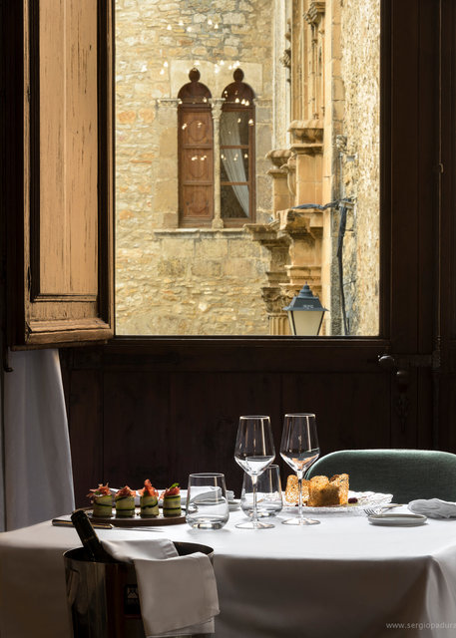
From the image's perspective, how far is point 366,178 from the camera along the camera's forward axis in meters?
6.61

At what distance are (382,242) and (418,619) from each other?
3803 mm

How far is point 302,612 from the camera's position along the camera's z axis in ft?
8.93

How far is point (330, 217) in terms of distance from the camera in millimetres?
6801

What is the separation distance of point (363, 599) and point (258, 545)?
275 millimetres

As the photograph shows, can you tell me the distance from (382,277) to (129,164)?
1096 mm

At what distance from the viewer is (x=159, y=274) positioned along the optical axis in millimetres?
6694

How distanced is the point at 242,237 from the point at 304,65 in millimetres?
756

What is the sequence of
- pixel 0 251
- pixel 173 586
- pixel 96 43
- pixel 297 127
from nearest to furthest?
pixel 173 586
pixel 0 251
pixel 96 43
pixel 297 127

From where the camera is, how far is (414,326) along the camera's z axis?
631 cm

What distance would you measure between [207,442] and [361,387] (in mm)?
636

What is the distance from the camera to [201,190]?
6744 millimetres

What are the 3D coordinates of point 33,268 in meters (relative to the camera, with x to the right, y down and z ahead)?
(-0.54, -0.14, 4.60)

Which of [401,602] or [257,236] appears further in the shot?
[257,236]

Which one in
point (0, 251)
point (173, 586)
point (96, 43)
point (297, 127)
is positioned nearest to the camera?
point (173, 586)

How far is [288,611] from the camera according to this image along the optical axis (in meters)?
2.73

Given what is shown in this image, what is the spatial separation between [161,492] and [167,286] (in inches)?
118

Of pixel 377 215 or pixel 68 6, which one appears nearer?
pixel 68 6

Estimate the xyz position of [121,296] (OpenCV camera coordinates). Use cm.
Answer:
(-42, -9, 645)

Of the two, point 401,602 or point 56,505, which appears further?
point 56,505

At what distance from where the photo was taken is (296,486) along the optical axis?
3.58 metres

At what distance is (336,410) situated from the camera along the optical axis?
251 inches

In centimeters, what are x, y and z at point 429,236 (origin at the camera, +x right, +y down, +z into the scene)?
(77, -31, 631)
